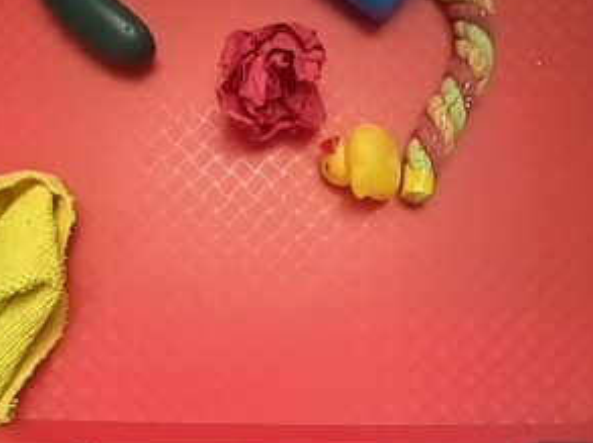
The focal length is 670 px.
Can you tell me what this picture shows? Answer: A handful of colourful items, including a toy duck and a twisted rope-like object, are spread out on a red textured surface.
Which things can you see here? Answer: I can see a yellow duck, a crumpled red ball, a twisted multicoloured rope-like item, a yellow cloth, a dark green rounded object and part of something blue.
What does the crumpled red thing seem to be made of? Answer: It looks like paper.
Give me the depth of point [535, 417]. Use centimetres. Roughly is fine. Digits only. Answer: 29
